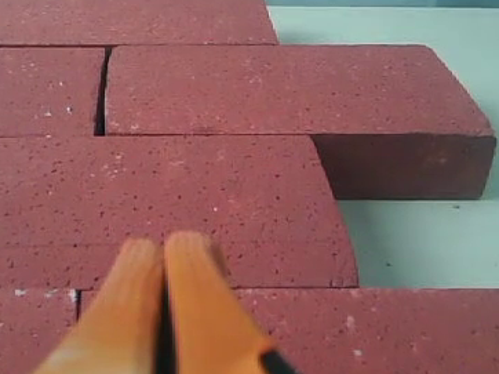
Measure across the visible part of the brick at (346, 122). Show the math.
Physical size ≈ 23.3 cm
Edges: (106, 122), (488, 122)
Apparent size = 488 − 106 = 382 px
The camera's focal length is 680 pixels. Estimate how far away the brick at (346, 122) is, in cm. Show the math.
Depth = focal length × physical size ÷ apparent size = 680 × 23.3 ÷ 382 = 41.5 cm
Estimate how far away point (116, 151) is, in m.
0.385
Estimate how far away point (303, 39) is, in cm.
62.4
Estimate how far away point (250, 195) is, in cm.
35.5
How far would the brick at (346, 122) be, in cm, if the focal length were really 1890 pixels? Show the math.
Depth = focal length × physical size ÷ apparent size = 1890 × 23.3 ÷ 382 = 115.3 cm
